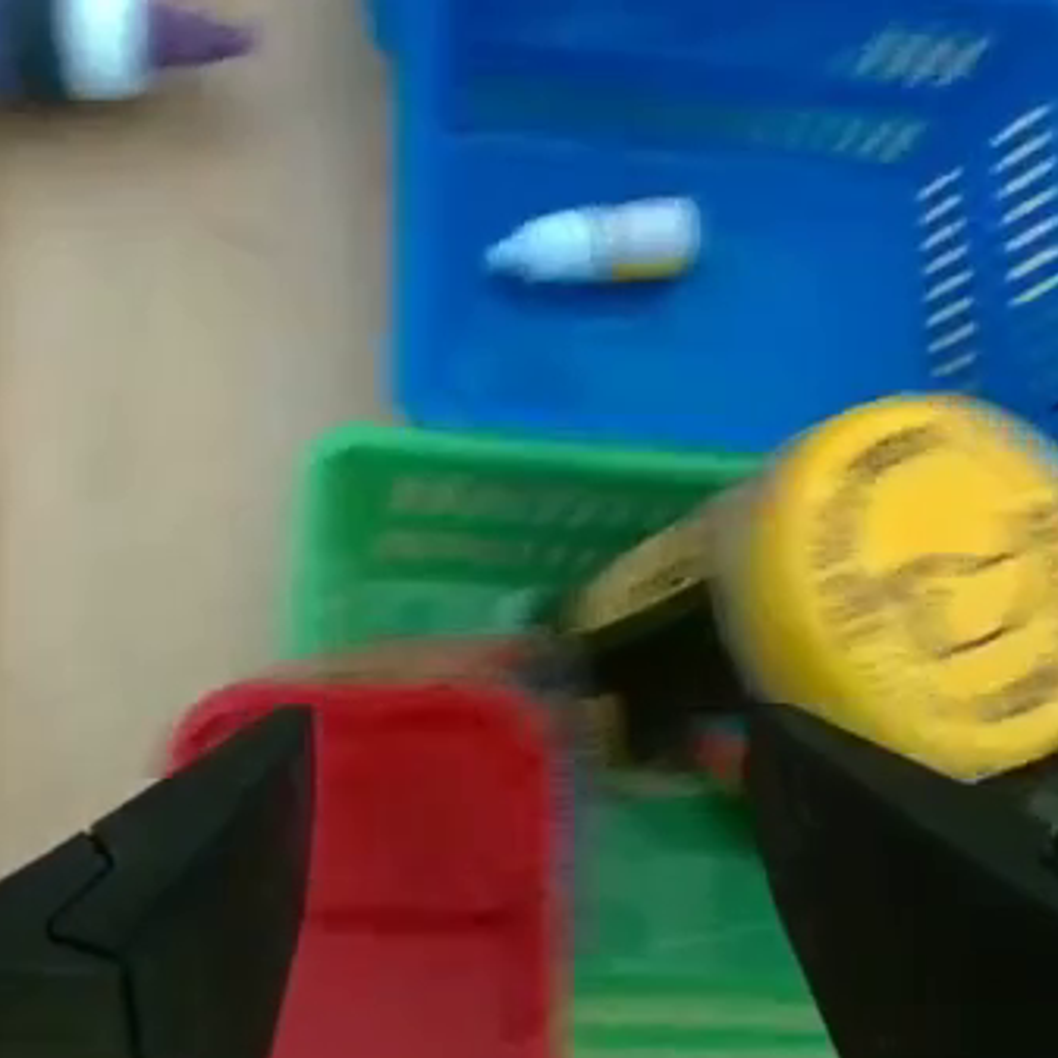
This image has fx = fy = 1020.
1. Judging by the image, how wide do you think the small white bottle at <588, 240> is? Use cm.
1.8 cm.
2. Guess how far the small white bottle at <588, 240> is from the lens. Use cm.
23.9 cm.
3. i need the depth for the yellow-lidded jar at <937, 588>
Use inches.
4.8 in.
